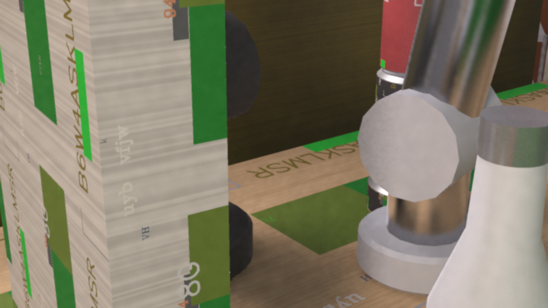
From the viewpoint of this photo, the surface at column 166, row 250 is 32 centimetres away.
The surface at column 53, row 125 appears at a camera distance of 34 centimetres.
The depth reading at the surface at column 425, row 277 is 61 centimetres.
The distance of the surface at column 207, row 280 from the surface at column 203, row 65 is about 10 centimetres.
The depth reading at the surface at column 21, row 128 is 39 centimetres.
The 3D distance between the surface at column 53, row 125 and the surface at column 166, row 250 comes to 8 centimetres.
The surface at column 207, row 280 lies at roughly 34 centimetres from the camera.
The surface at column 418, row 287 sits 61 centimetres from the camera.
